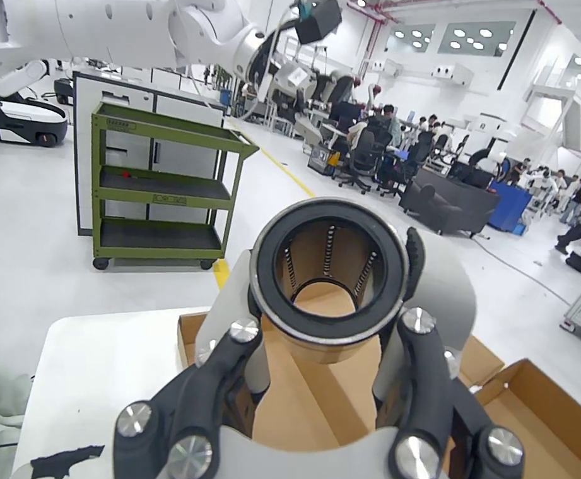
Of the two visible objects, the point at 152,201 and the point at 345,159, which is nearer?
the point at 152,201

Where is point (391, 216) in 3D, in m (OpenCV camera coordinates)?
(1.105, -0.269, 3.266)

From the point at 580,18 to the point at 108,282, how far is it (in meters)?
5.707

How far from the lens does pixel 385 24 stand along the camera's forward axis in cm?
622.0

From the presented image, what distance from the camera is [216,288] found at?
5.521 ft

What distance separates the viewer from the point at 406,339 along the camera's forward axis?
0.257 ft

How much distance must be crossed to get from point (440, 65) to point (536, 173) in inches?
107.87

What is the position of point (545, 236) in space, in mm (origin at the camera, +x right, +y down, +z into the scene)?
(3925, -67, 4169)

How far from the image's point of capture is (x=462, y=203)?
2971mm

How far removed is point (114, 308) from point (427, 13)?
7.250 m

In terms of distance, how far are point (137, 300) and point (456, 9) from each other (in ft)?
22.872

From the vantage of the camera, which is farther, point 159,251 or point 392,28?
point 392,28

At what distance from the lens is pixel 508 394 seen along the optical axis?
364mm

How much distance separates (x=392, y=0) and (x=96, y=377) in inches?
313.20

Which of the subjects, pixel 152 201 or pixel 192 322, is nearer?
pixel 192 322

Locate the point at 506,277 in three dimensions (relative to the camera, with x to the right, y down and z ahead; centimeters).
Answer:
(205.9, 35.4, 264.0)

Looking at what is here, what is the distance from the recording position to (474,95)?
4996 millimetres

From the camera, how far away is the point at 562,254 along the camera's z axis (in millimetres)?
3568

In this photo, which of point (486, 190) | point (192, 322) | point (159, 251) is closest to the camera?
point (192, 322)

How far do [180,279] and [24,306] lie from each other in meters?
0.648

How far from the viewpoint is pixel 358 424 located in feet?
1.402

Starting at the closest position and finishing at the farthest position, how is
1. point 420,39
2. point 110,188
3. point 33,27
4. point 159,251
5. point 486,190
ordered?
point 33,27
point 110,188
point 159,251
point 486,190
point 420,39

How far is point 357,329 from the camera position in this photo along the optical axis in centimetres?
8.9
